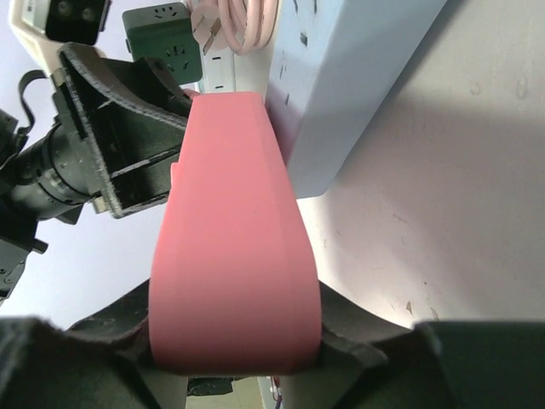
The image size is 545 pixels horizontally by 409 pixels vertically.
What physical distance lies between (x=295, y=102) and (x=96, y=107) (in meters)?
0.142

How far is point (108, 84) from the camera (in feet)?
0.664

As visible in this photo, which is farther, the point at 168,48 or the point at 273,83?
the point at 168,48

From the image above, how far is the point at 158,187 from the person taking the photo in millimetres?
217

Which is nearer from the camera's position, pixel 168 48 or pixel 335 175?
pixel 335 175

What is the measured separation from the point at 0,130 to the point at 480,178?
284 mm

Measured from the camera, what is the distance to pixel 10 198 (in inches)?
10.46

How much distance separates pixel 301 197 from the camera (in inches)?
6.91

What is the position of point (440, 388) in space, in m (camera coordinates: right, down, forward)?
(0.015, 0.016, 0.033)

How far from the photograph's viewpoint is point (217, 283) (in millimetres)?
72

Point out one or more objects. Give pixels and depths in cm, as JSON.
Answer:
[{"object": "plug", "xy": [208, 26], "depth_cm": 27.4}, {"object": "strip", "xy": [336, 77], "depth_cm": 10.8}]

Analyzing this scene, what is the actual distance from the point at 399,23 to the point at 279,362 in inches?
3.40

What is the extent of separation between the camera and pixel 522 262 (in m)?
0.094

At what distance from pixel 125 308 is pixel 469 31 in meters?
0.104

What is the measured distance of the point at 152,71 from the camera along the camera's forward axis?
0.254m

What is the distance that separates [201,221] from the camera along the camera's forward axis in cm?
8.7

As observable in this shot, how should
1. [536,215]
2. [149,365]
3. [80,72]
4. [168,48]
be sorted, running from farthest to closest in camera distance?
1. [168,48]
2. [80,72]
3. [536,215]
4. [149,365]

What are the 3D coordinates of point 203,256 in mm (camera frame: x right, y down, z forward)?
(-15, 11, 78)
